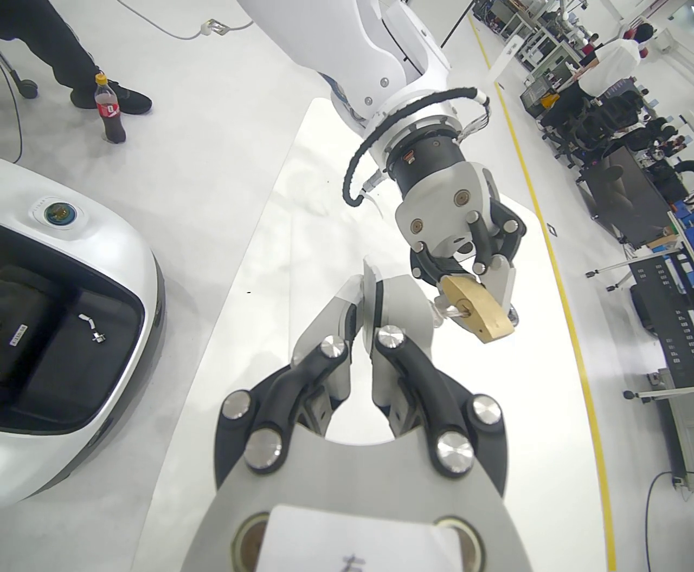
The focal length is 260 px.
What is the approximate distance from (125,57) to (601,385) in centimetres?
318.6

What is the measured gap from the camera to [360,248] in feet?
1.17

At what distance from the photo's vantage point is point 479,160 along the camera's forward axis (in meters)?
2.15

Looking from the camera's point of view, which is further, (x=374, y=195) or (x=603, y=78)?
(x=603, y=78)

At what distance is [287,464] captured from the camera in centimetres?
6.0

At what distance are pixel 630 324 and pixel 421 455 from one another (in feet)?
10.62

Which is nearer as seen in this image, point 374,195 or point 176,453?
point 176,453

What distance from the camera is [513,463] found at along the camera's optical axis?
323 mm

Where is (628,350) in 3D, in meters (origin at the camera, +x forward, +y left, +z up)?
(1.914, -2.221, -0.613)

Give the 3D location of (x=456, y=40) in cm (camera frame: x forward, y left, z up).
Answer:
(329.3, -142.8, 313.3)

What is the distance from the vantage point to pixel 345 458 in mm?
60

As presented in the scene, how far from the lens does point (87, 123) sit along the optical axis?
2.872ft

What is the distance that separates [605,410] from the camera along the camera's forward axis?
147.4 cm

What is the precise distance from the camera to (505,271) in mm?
172

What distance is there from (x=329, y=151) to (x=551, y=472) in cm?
57.7

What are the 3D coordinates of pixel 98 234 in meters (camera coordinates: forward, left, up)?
(0.471, 0.487, 0.077)

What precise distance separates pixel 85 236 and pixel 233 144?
0.84m

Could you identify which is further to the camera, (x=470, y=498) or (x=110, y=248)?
(x=110, y=248)

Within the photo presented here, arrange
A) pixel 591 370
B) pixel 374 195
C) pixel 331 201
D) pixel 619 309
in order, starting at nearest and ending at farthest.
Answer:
1. pixel 331 201
2. pixel 374 195
3. pixel 591 370
4. pixel 619 309

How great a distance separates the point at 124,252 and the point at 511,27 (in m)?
6.54

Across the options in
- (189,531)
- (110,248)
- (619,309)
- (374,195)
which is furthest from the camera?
(619,309)

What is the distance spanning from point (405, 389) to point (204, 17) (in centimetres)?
219.4

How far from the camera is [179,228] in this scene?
0.89m
